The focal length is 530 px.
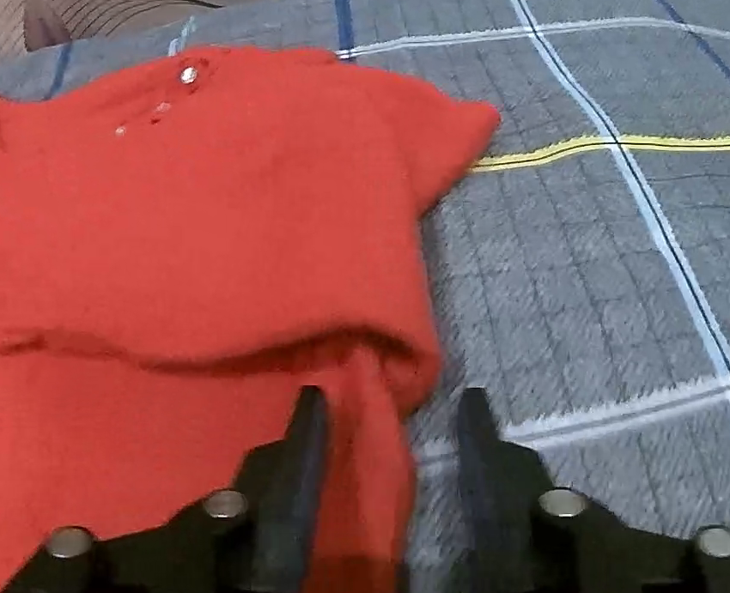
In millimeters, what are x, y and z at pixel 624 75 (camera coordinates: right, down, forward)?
(127, -107, 221)

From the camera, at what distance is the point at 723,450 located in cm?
11.5

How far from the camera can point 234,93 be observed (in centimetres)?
21.4

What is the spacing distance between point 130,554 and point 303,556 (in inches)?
1.07

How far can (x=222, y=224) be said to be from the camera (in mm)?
162

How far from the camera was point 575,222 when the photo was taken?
6.72 inches

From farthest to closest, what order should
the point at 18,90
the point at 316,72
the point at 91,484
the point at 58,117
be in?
the point at 18,90 → the point at 58,117 → the point at 316,72 → the point at 91,484

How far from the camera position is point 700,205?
16.9cm

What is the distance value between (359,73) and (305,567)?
180 millimetres

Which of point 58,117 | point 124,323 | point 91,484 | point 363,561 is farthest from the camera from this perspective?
point 58,117

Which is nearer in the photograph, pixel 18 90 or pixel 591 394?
pixel 591 394

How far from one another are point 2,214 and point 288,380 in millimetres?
181

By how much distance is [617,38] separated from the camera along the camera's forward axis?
0.24 meters

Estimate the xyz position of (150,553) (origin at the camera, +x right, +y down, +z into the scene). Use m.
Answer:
(-0.033, 0.039, 0.070)

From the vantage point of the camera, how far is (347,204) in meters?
0.15

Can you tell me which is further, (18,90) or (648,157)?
(18,90)

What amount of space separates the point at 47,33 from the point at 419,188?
356 mm

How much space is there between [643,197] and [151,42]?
305 millimetres

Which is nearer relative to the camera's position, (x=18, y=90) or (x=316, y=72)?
(x=316, y=72)

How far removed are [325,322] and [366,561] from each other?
0.185ft

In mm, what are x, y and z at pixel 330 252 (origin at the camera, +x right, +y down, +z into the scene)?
(-9, -12, 140)

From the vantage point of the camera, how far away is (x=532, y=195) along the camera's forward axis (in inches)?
7.15

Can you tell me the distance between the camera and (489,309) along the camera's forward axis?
0.15 metres
